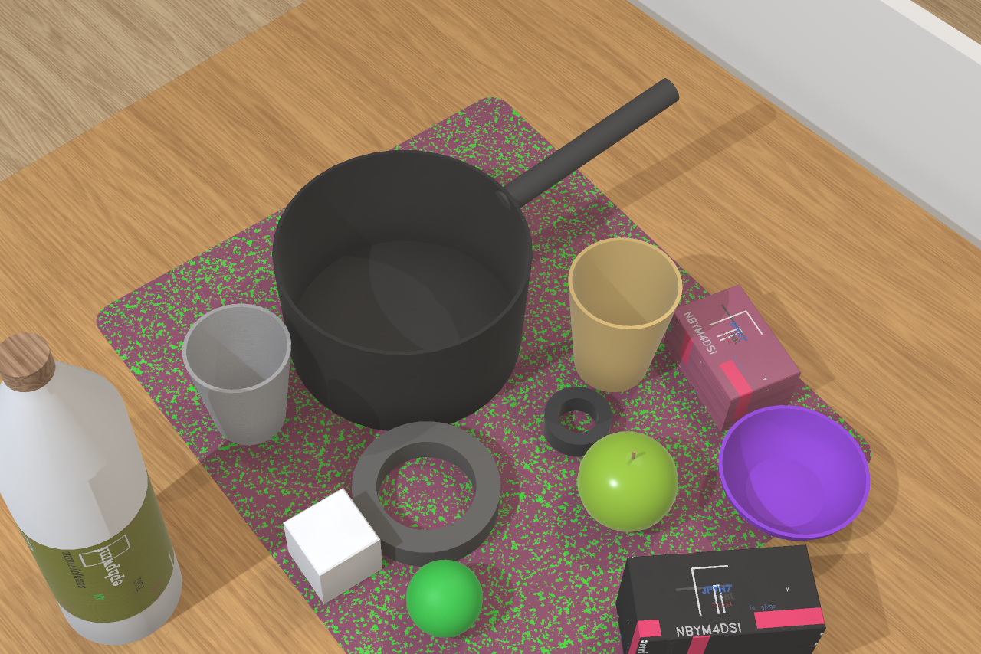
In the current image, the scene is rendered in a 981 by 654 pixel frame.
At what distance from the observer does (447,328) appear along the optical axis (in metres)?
1.192

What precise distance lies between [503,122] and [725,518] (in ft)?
1.452

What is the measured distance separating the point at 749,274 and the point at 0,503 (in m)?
0.643

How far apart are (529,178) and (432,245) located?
0.140 m

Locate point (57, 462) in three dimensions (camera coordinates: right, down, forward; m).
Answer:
(-0.252, 0.079, 0.832)

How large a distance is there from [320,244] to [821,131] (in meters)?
0.517

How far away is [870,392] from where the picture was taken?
1.175 metres

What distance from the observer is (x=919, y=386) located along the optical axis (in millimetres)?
1180

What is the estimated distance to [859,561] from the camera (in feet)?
3.565

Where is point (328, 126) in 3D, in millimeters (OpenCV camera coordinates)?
(-150, -186, 1324)

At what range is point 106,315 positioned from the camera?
3.916ft

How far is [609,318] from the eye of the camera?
1.185 m

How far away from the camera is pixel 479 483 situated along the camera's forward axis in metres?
1.087

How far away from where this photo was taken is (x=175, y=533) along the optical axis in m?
1.082

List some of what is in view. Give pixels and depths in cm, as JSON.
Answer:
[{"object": "pot", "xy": [418, 275], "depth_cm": 122.3}, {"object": "cube", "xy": [333, 545], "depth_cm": 102.4}]

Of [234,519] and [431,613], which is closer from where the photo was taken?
[431,613]

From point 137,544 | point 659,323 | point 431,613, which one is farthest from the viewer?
point 659,323

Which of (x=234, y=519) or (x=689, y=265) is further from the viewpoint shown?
(x=689, y=265)
